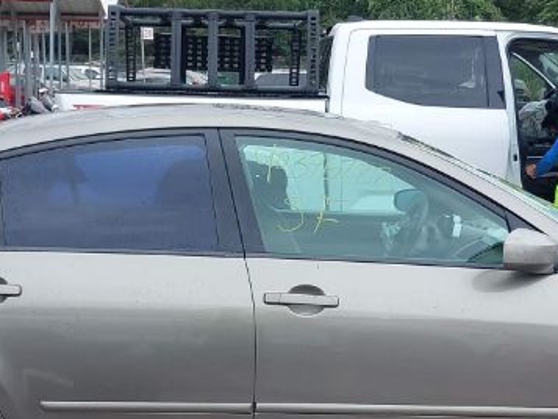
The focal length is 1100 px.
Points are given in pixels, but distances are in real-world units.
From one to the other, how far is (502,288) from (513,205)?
0.34 meters

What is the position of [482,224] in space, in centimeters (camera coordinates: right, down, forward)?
(73, 5, 398)

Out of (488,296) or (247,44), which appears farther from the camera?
(247,44)

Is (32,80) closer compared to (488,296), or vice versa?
(488,296)

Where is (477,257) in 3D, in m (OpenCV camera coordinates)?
(0.70, 0.17, 3.90)

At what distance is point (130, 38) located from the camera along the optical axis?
383 inches

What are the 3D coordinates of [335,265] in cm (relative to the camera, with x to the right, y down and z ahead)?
(19, 19, 382)

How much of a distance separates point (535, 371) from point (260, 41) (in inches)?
259

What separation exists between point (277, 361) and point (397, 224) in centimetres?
71

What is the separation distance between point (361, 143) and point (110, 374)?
124cm

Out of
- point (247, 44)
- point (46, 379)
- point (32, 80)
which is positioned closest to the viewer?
point (46, 379)

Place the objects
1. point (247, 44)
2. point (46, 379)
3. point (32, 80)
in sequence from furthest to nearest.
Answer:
point (32, 80) → point (247, 44) → point (46, 379)

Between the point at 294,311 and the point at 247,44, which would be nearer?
the point at 294,311

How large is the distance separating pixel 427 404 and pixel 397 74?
428 cm

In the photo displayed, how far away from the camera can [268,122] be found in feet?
13.3

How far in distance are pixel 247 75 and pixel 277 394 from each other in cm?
591

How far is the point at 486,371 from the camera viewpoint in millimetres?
3766

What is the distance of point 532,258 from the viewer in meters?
3.75

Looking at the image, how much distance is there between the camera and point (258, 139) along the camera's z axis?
4.03 meters

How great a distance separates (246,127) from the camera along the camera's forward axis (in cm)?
403

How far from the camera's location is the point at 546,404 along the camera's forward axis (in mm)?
3800

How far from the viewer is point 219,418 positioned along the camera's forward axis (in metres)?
3.75

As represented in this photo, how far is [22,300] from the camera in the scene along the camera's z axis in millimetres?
3698
